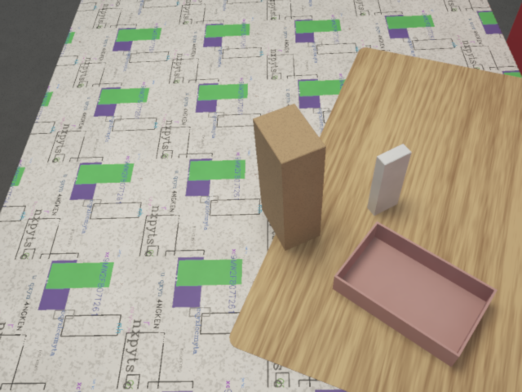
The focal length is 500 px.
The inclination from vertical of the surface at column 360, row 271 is 90°.
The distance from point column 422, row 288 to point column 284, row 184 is 23 cm.
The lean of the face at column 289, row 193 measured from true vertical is 0°.
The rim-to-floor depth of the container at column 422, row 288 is 3 cm.
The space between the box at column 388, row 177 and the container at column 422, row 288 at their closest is 3 cm.
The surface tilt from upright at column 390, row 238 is 0°.
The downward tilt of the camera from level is 53°.
